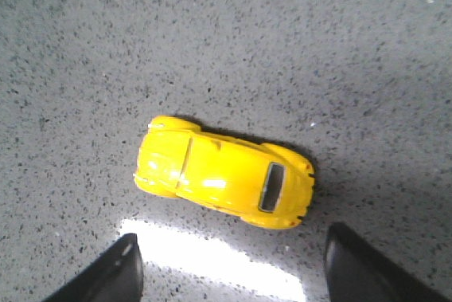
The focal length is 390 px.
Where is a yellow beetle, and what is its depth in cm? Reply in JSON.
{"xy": [259, 183], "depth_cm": 20.5}
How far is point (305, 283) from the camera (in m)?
0.227
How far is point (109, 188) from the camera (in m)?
0.255
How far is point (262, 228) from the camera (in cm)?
23.6
